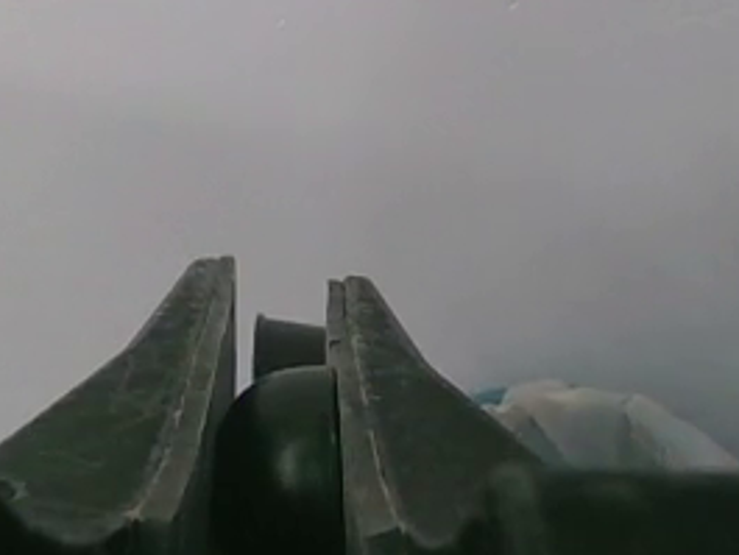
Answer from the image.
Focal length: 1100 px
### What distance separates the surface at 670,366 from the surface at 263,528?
Approx. 34.8 centimeters

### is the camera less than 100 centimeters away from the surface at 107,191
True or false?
True

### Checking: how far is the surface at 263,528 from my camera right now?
Approx. 10.9 centimeters

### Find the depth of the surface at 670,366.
Approx. 43.3 centimeters

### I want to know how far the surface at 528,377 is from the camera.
Approx. 45.1 centimeters

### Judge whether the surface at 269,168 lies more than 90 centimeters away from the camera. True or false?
False

